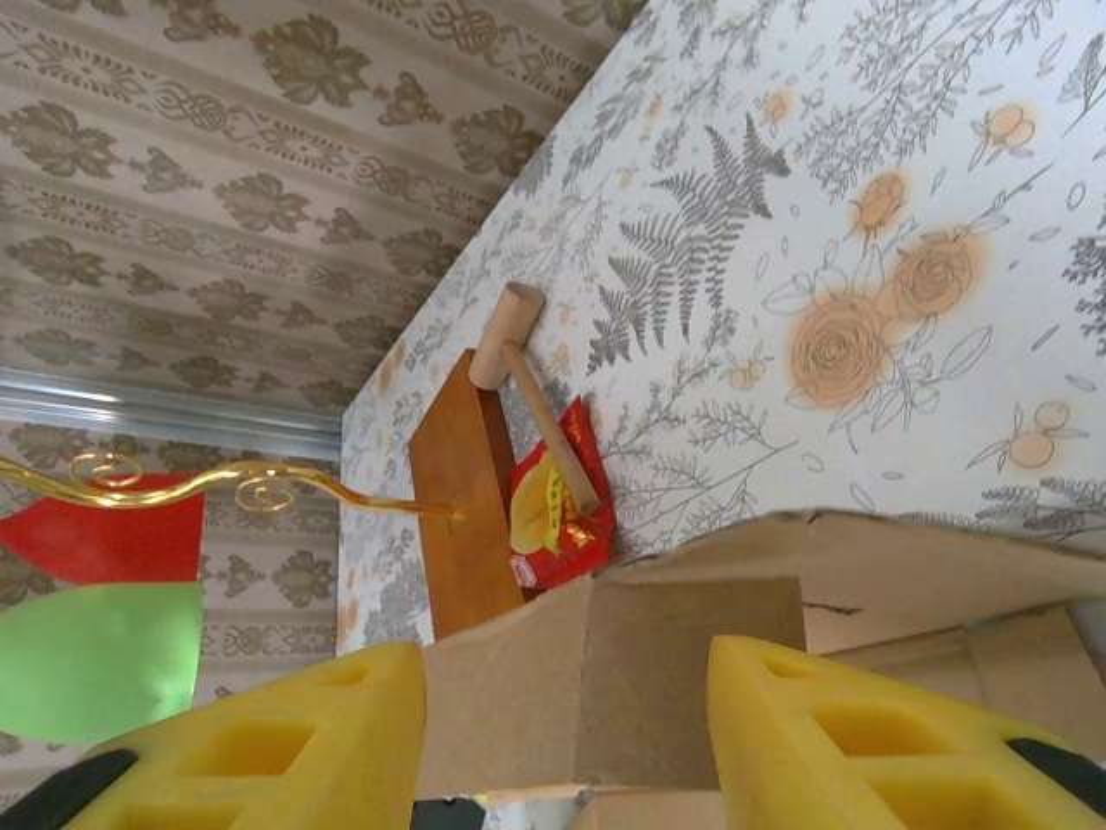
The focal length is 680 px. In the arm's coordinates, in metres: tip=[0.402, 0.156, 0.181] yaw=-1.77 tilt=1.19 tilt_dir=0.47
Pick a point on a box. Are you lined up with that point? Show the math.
Box: pixel (574, 692)
Spot straight below the gripper: (1093, 665)
Error right in the image ≈ -0.021 m
Error up in the image ≈ -0.003 m
Image right, in the arm's axes = (cos(yaw), sin(yaw)) = (cos(-1.77), sin(-1.77)) = (-0.198, -0.980)
Image up, in the arm's axes = (-sin(yaw), cos(yaw)) = (0.980, -0.198)
Move = error right · image right + error up · image up = -0.021 · (-0.198, -0.980) + (-0.003) · (0.980, -0.198) = (0.001, 0.021) m
Goal = tip + move = (0.402, 0.156) + (0.001, 0.021) = (0.403, 0.177) m
Distance to move = √(0.001² + 0.021²) = 0.021 m
Lined up (within 0.02 m)? 0.021 ≥ 0.02, so no
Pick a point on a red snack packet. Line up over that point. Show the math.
Red snack packet: pixel (559, 545)
Spot straight below the gripper: (1093, 665)
Error right in the image ≈ -0.212 m
Error up in the image ≈ 0.065 m
Image right, in the arm's axes = (cos(yaw), sin(yaw)) = (cos(-1.77), sin(-1.77)) = (-0.198, -0.980)
Image up, in the arm's axes = (-sin(yaw), cos(yaw)) = (0.980, -0.198)
Move = error right · image right + error up · image up = -0.212 · (-0.198, -0.980) + 0.065 · (0.980, -0.198) = (0.106, 0.195) m
Goal = tip + move = (0.402, 0.156) + (0.106, 0.195) = (0.508, 0.351) m
Distance to move = √(0.106² + 0.195²) = 0.222 m
Lined up already (within 0.02 m)? 0.222 ≥ 0.02, so no
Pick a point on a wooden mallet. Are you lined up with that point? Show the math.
Wooden mallet: pixel (496, 358)
Spot straight below the gripper: (1093, 665)
Error right in the image ≈ -0.280 m
Error up in the image ≈ 0.201 m
Image right, in the arm's axes = (cos(yaw), sin(yaw)) = (cos(-1.77), sin(-1.77)) = (-0.198, -0.980)
Image up, in the arm's axes = (-sin(yaw), cos(yaw)) = (0.980, -0.198)
Move = error right · image right + error up · image up = -0.280 · (-0.198, -0.980) + 0.201 · (0.980, -0.198) = (0.252, 0.235) m
Goal = tip + move = (0.402, 0.156) + (0.252, 0.235) = (0.654, 0.391) m
Distance to move = √(0.252² + 0.235²) = 0.345 m
Lined up (within 0.02 m)? 0.345 ≥ 0.02, so no
